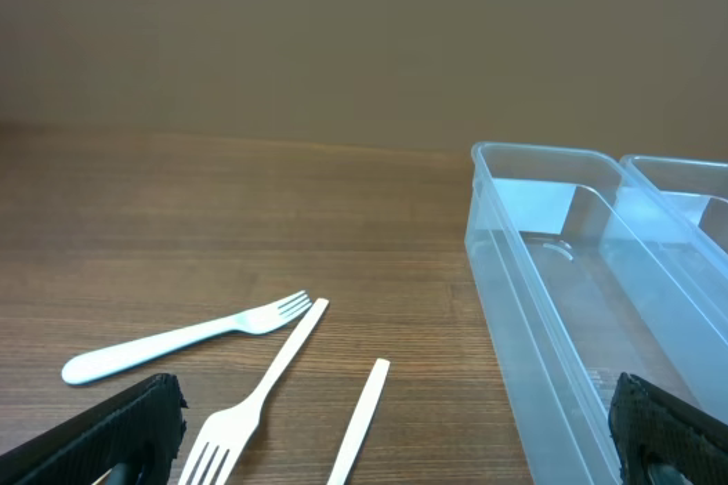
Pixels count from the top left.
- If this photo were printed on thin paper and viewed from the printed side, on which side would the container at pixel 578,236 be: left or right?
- right
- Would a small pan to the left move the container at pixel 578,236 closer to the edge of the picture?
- yes
